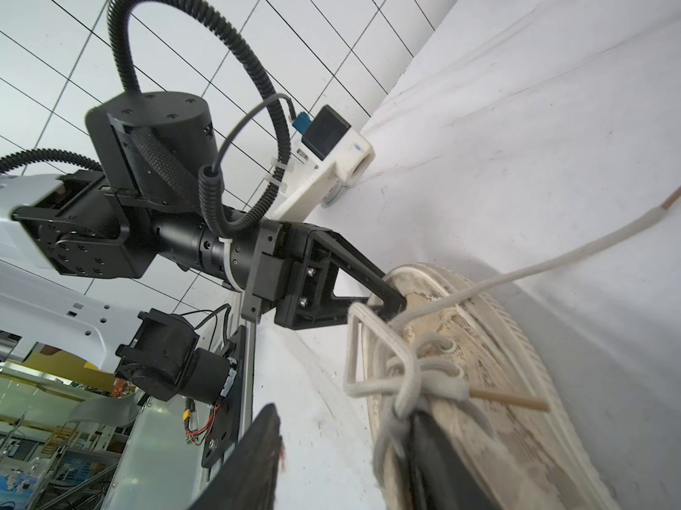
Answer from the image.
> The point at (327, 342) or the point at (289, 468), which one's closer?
The point at (289, 468)
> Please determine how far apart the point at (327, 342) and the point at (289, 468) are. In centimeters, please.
Approx. 10.8 centimeters
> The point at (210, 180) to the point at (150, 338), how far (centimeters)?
Approx. 29.2 centimeters
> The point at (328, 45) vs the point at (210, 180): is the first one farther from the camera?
Yes
